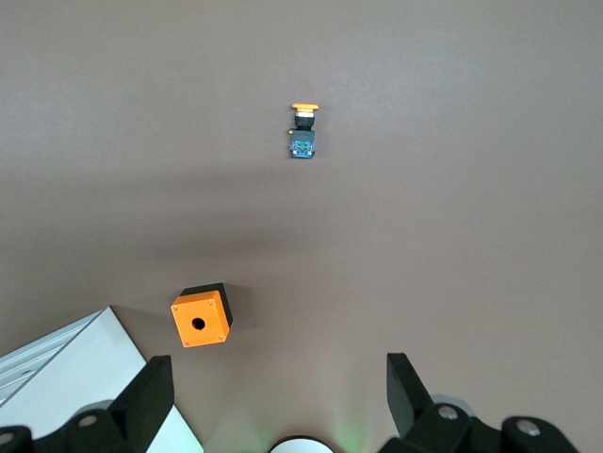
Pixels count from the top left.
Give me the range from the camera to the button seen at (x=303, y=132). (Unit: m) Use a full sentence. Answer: Along the camera's viewing axis, the button seen at (x=303, y=132) is 0.530 metres out.
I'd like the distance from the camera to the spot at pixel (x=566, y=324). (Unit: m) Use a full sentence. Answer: The camera sees the spot at pixel (x=566, y=324) at a depth of 0.632 metres.
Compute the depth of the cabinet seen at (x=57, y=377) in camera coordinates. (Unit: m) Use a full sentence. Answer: The cabinet seen at (x=57, y=377) sits 0.479 metres from the camera.
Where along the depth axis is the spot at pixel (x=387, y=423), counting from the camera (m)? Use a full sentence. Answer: The spot at pixel (x=387, y=423) sits 0.699 metres from the camera.
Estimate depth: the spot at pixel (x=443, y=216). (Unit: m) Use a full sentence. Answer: Along the camera's viewing axis, the spot at pixel (x=443, y=216) is 0.585 metres out.
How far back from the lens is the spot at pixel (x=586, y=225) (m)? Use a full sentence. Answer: From where the picture was taken, the spot at pixel (x=586, y=225) is about 0.582 metres away.
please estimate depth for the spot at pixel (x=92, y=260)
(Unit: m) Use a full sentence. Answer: The z-distance from the camera to the spot at pixel (x=92, y=260) is 0.618 metres.
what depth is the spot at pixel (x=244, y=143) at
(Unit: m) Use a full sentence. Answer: In this image, the depth of the spot at pixel (x=244, y=143) is roughly 0.562 metres.
